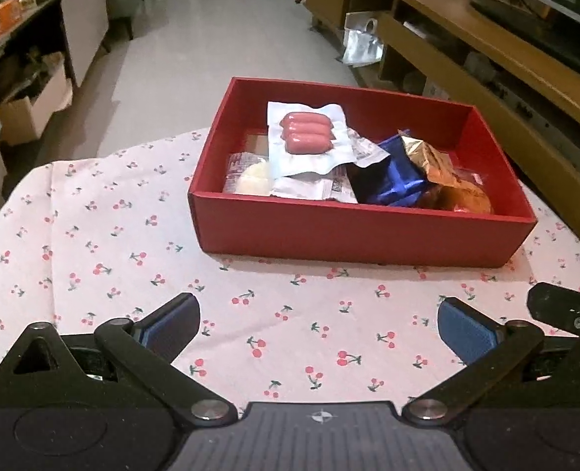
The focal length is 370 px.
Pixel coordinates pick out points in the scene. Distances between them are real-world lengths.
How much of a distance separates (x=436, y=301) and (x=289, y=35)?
1.461 meters

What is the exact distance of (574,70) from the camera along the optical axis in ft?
1.403

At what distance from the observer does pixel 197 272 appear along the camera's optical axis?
296mm

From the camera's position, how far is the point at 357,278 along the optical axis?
30.1 centimetres

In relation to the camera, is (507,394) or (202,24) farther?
(202,24)

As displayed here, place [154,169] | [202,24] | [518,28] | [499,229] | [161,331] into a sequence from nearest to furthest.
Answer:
[161,331] → [499,229] → [154,169] → [518,28] → [202,24]

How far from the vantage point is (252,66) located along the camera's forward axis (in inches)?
47.07

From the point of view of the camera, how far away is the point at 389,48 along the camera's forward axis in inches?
31.64

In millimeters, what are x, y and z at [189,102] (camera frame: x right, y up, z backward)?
(-306, 390, -1021)

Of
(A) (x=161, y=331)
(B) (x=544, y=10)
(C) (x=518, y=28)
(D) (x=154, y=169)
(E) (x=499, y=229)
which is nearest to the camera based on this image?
(A) (x=161, y=331)

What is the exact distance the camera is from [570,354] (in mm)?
67

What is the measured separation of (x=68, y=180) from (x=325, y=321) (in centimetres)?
30.7

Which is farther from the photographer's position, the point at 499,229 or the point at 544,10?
the point at 544,10

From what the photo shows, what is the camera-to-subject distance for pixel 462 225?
26.6 centimetres

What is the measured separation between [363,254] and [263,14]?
1777mm

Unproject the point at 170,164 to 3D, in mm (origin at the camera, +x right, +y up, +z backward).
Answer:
(-129, 75, -378)

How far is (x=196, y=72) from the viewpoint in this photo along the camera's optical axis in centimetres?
115.4

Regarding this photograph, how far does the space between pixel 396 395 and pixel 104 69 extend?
1.438 m

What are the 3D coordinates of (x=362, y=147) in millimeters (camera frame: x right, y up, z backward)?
(62, 77, -311)

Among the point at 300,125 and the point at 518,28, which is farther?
the point at 518,28

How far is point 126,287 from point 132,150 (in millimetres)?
180

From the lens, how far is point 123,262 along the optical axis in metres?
0.296

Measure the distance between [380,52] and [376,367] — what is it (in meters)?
0.891
